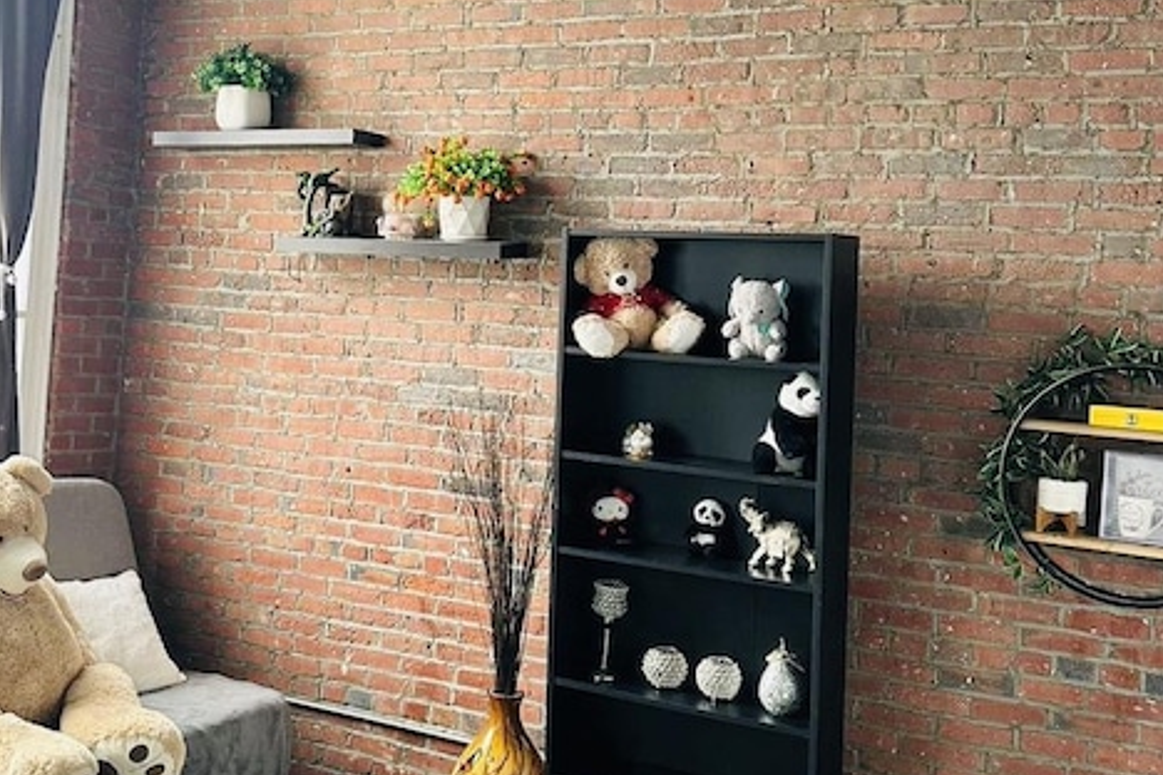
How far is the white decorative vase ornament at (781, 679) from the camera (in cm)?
391.8
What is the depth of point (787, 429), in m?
3.96
